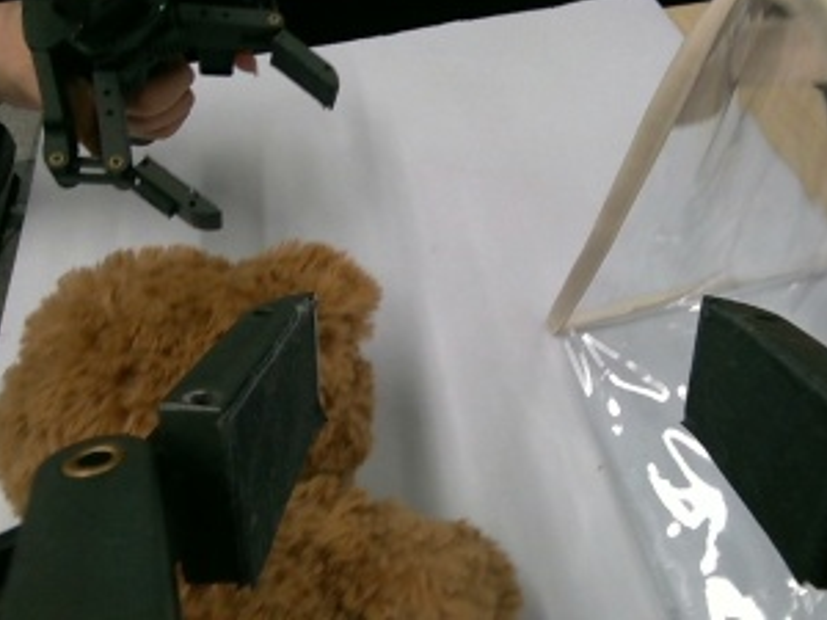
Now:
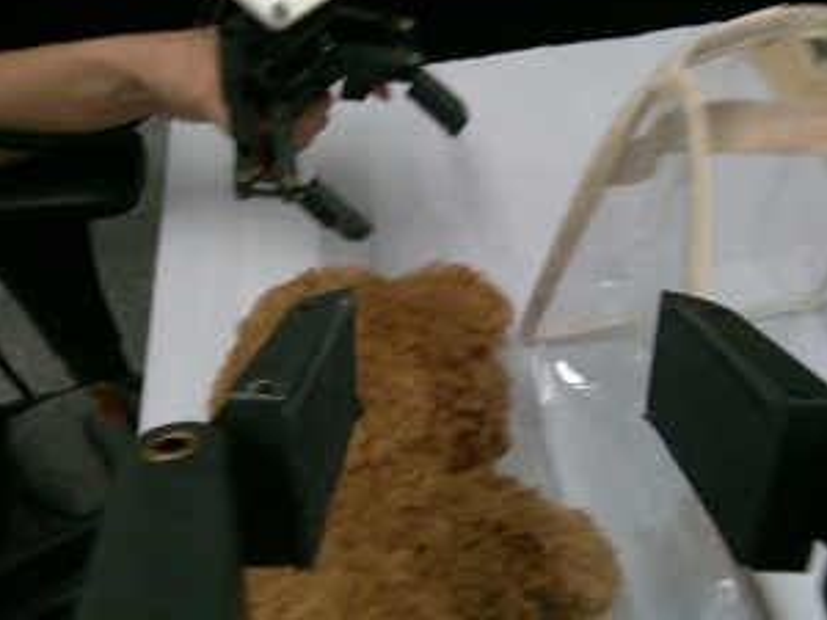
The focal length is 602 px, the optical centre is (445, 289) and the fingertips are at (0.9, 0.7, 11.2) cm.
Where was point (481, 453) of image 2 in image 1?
[322, 461]
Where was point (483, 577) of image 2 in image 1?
[290, 616]
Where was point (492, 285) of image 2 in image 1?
[353, 264]
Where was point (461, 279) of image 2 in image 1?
[314, 259]
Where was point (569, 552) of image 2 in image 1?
[424, 576]
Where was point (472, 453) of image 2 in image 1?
[312, 461]
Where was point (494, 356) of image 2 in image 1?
[349, 346]
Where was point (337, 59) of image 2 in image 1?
[176, 21]
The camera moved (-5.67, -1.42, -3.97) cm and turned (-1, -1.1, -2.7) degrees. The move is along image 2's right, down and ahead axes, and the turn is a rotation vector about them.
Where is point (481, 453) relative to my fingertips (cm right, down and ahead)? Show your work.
Same point in image 1: (322, 461)
Lens distortion: small
Corrected for the turn = (322, 461) rotated by (1, 1.1, 2.7) degrees = (327, 443)
Shift in x = 327 - 481 = -154 px
Pixels from centre = 327 - 445 = -118 px
Depth = (focal length × move right - pixels from centre × move ahead) / shift = (602 × (-5.67) - (-118) × (-3.97)) / (-154) = (-3413.34 - 468.46) / (-154) = -3881.8 / (-154) = 25.2 cm
Right of the camera = (x - centre x) × depth / focal length = (481 - 445) × 25.2 / 602 = 1.5 cm
Down from the camera = (y - centre y) × depth / focal length = (453 - 289) × 25.2 / 602 = 6.9 cm
From the fingertips = (right, down, depth) - fingertips = (1.5, 6.9, 25.2) - (0.9, 0.7, 11.2) = (0.6, 6.2, 14.0) cm
Is that point where the fingertips would close? no
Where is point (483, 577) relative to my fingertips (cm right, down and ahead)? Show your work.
Same point in image 1: (290, 616)
Lens distortion: small
Corrected for the turn = (290, 616) rotated by (1, 1.1, 2.7) degrees = (289, 594)
Shift in x = 289 - 483 = -194 px
Pixels from centre = 289 - 445 = -156 px
Depth = (focal length × move right - pixels from centre × move ahead) / shift = (602 × (-5.67) - (-156) × (-3.97)) / (-194) = (-3413.34 - 619.32) / (-194) = -4032.66 / (-194) = 20.8 cm
Right of the camera = (x - centre x) × depth / focal length = (483 - 445) × 20.8 / 602 = 1.3 cm
Down from the camera = (y - centre y) × depth / focal length = (577 - 289) × 20.8 / 602 = 10.0 cm
From the fingertips = (right, down, depth) - fingertips = (1.3, 10.0, 20.8) - (0.9, 0.7, 11.2) = (0.4, 9.3, 9.6) cm
Is that point where the fingertips would close? no
